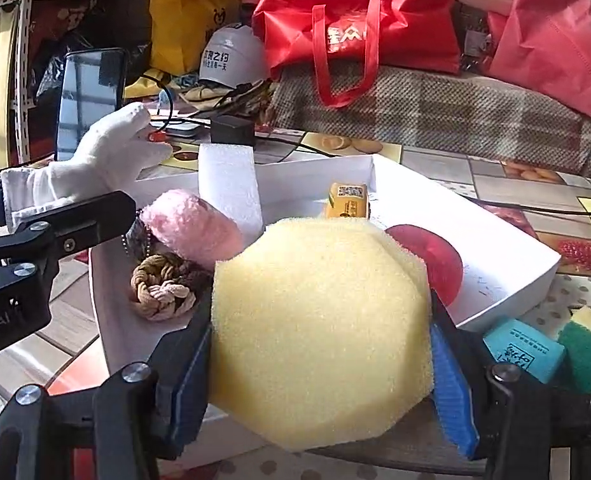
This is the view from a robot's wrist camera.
From the yellow sponge at (322, 332) to the box at (510, 259) it is 25 centimeters.
Comparing how far the teal packet at (525, 348) and the box at (510, 259) are from the camera, the nearer is the teal packet.
The yellow sponge at (322, 332) has a depth from the camera of 10 centimeters.
In camera coordinates, point (444, 173) has a depth of 51 centimeters.
Measured from the camera, the farther of point (154, 222) and point (580, 135) is point (580, 135).
The straight-line distance between the teal packet at (525, 348) and point (154, 222) is 24 centimeters.
Measured in 3D, the distance from point (409, 54) to point (416, 367) is 69 centimeters.
